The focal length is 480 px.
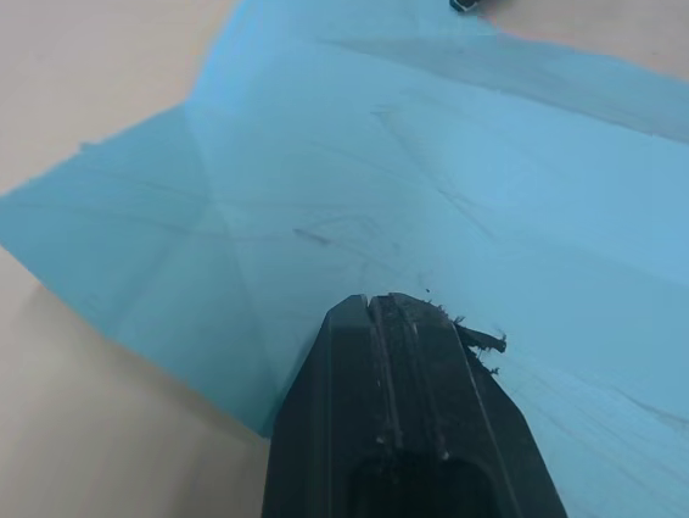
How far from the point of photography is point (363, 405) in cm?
6.0

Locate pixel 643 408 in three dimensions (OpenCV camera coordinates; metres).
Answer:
(0.054, 0.027, 0.085)

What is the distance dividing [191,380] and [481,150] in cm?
8.6

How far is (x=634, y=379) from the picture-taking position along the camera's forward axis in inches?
3.44

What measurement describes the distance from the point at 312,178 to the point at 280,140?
14mm

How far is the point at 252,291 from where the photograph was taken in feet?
0.321

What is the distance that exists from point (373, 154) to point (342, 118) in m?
0.013

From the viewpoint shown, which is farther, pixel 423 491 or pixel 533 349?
pixel 533 349

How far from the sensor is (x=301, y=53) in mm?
133

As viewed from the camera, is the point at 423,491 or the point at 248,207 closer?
the point at 423,491

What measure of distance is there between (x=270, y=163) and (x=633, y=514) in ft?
0.323

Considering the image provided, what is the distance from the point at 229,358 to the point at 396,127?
0.070m

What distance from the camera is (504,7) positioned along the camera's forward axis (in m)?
0.149

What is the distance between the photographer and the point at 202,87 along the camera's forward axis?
4.93 inches

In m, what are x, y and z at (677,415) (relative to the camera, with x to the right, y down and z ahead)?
(0.060, 0.028, 0.085)

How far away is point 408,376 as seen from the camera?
6.4cm

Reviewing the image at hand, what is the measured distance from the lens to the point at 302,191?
11.1 centimetres

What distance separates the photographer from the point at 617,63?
140 millimetres

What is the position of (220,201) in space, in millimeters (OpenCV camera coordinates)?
(-27, -13, 107)

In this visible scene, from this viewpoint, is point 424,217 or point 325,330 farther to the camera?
point 424,217
